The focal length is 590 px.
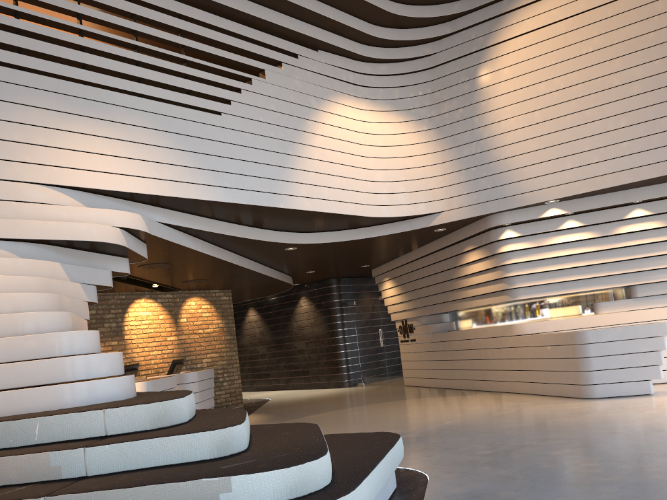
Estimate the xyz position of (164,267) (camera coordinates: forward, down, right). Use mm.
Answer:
(8727, 260, -2488)

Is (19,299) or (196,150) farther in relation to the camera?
(196,150)

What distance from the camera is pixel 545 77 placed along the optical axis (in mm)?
8363

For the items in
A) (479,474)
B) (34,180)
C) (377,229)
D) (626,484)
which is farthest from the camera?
(377,229)

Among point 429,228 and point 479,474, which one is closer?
point 479,474

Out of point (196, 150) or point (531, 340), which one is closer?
point (196, 150)

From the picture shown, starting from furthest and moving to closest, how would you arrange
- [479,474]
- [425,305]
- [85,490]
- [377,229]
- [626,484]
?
[425,305] > [377,229] > [479,474] > [626,484] > [85,490]

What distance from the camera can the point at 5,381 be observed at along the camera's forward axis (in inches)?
152

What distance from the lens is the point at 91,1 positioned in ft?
20.7

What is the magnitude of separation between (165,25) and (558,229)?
227 inches

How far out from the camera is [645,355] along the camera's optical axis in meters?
7.54

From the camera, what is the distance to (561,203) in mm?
8392

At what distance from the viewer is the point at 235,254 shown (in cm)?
934

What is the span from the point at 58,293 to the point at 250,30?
14.0 ft

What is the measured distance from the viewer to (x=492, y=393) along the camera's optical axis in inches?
378

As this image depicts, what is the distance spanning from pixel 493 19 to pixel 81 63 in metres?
5.65

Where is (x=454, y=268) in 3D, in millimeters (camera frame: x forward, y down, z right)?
(10285, 331, 2089)

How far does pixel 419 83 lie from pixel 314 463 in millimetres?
7379

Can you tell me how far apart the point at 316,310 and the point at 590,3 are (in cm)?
901

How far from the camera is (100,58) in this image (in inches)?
242

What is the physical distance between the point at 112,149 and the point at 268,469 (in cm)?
423

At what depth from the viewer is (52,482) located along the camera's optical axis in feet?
10.3

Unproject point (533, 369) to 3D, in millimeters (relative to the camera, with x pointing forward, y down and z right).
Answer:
(8764, 1787, 2986)
